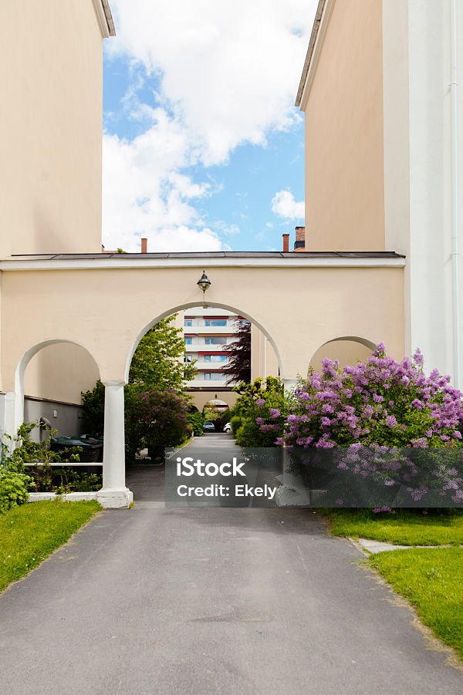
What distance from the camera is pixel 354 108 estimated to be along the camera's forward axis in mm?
17148

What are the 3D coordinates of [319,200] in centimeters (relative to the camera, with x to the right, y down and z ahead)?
(289, -486, 2245)

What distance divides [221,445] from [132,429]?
10162 millimetres

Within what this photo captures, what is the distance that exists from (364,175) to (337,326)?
17.3 ft

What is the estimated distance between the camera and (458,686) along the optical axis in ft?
14.5

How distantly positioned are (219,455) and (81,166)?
9.71m

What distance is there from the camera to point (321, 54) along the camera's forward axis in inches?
875

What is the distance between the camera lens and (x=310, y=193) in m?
24.3

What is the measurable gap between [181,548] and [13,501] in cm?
406

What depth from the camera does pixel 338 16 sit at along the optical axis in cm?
1937

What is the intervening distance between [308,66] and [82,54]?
27.6ft

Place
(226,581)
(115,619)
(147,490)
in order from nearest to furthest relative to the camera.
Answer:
(115,619)
(226,581)
(147,490)

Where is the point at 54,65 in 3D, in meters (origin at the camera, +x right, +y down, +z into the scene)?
(-4.35, -6.93, 16.58)

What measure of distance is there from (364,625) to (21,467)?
26.7ft

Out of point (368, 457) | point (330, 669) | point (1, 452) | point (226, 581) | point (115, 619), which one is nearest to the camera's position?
point (330, 669)

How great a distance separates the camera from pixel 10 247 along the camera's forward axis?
13.4 meters

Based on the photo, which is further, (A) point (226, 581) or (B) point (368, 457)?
(B) point (368, 457)

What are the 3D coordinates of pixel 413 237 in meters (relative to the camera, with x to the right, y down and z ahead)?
(3.28, -1.98, 12.33)

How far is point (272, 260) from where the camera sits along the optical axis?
12409mm

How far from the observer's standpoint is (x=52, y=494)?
11963 millimetres

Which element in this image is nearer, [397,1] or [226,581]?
[226,581]

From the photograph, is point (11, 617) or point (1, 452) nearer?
point (11, 617)

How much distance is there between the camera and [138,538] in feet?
30.3
